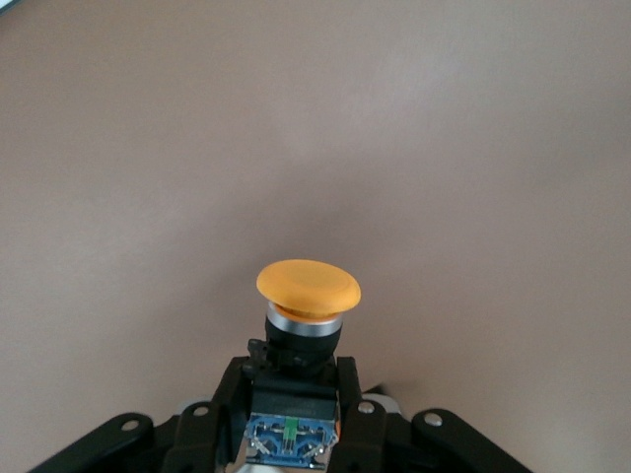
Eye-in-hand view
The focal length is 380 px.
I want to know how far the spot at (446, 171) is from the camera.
415 mm.
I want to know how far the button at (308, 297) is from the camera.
133 mm.
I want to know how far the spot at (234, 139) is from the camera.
430 mm.
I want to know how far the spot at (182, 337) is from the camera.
502 mm.
